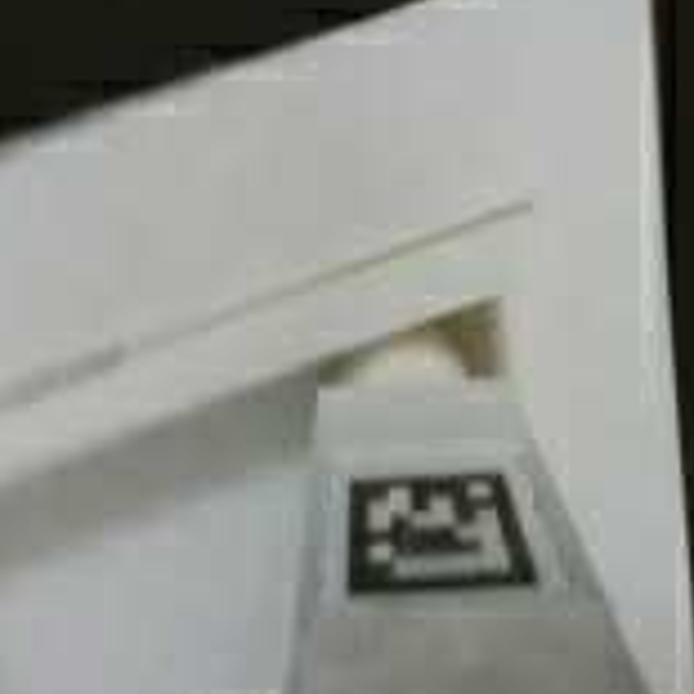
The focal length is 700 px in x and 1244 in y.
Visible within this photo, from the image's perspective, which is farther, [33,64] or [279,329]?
[33,64]

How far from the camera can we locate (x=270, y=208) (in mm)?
117

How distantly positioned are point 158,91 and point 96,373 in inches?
1.51

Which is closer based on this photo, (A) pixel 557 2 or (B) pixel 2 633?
(A) pixel 557 2

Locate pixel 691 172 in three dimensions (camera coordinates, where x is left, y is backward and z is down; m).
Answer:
(-0.070, -0.141, -0.020)

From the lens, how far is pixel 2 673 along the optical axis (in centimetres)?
15.6

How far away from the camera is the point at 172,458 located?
150 mm

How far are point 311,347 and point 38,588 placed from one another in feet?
0.24

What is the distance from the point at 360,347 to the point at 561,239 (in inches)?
1.38

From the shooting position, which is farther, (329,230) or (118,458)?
(118,458)

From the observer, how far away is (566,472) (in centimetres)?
11.9

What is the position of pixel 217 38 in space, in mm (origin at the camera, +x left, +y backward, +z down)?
(25, -142, -34)

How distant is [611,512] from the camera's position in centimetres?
11.9

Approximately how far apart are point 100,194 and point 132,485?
0.04 metres

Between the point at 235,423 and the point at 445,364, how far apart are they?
4.8cm

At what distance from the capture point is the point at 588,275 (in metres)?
0.12

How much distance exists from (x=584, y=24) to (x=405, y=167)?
31 mm

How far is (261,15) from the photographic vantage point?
14.2 cm

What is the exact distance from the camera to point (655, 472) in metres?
0.12

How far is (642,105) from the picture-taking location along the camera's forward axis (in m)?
0.11

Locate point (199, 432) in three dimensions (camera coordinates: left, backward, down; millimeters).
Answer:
(30, -149, 10)
